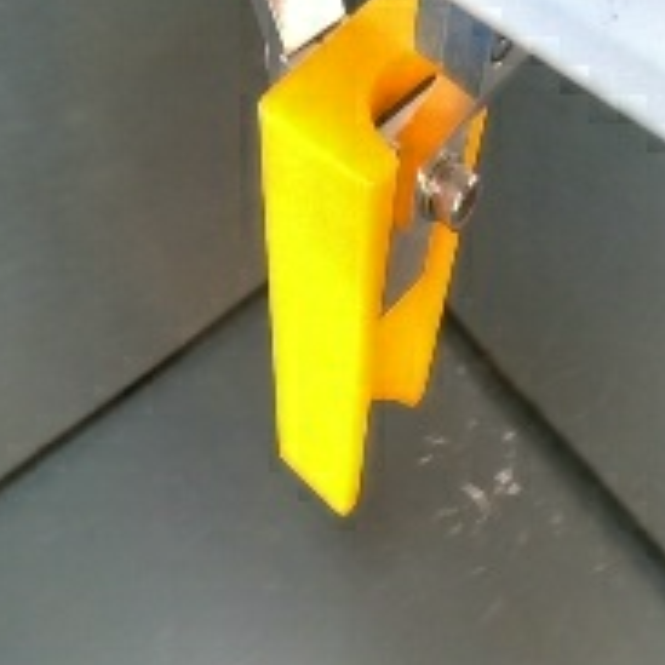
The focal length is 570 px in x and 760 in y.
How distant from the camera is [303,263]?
14.0 centimetres

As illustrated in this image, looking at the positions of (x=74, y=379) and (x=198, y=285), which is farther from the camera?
(x=198, y=285)

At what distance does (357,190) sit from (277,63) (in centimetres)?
4.2

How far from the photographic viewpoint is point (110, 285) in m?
0.27

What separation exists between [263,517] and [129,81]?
0.16 meters

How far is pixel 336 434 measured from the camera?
171 mm

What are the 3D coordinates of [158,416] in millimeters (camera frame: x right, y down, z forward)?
(-85, 31, 274)

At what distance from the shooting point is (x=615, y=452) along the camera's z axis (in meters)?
0.24

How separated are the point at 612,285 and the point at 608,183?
33mm

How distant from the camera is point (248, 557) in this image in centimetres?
24.0

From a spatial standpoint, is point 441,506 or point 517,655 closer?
point 517,655

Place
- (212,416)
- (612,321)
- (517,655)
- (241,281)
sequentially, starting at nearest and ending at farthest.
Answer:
(517,655), (612,321), (212,416), (241,281)

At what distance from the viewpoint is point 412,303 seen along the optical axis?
17.2cm

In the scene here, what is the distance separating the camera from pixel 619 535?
241 mm

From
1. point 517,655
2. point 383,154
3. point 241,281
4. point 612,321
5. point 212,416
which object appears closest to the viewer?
point 383,154

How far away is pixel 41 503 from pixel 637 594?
25.9 centimetres

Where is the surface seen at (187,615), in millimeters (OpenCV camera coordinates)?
(-60, 88, 229)

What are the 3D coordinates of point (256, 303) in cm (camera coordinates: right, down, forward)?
(-4.1, -1.1, 30.4)

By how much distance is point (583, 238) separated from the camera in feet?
0.83

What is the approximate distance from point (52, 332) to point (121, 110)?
0.08m

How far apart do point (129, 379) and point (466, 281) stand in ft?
0.55

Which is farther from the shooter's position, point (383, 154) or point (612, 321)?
point (612, 321)

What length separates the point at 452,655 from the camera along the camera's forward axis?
8.66 inches
